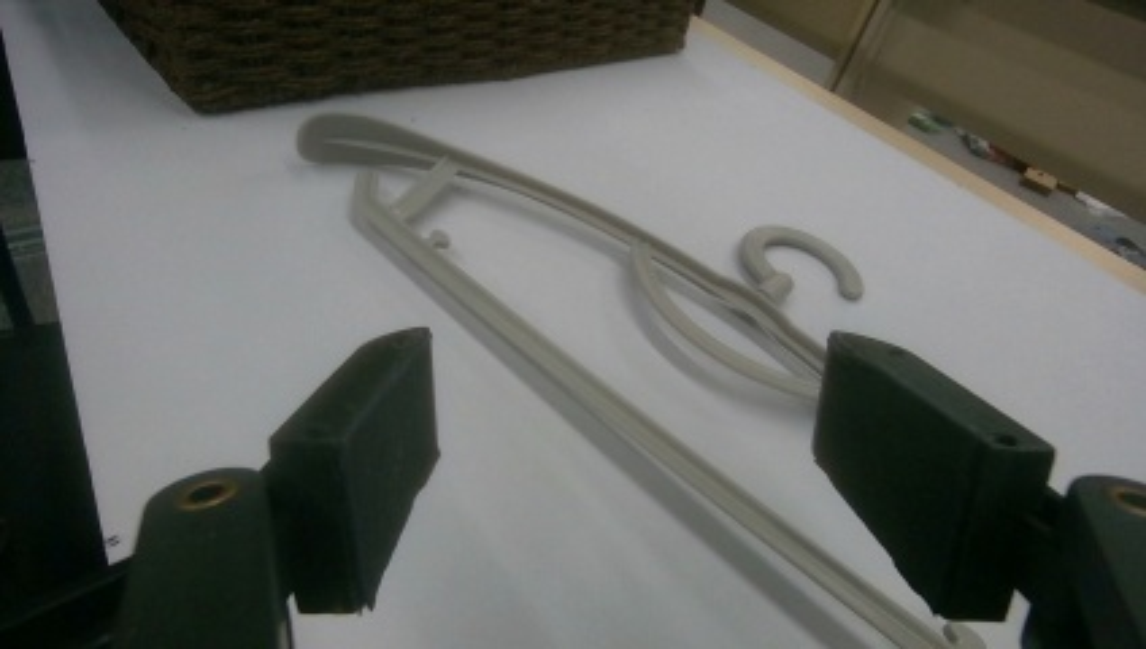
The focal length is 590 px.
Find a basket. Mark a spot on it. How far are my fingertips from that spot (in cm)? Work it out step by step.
Where the fingertips would meet: at (618, 358), depth ≈ 11.2 cm
Basket: at (409, 41), depth ≈ 34.1 cm
Ahead = object depth − fingertip depth = 34.1 − 11.2 = 22.9 cm
Right of the fingertips ≈ -10.4 cm
Down from the fingertips ≈ -17.1 cm
Straight-line distance = √(ahead² + right² + down²) = √(22.9² + (-10.4)² + (-17.1)²) = 30.4 cm
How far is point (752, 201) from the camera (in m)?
0.34
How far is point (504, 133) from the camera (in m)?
0.34
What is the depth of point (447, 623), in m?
0.15
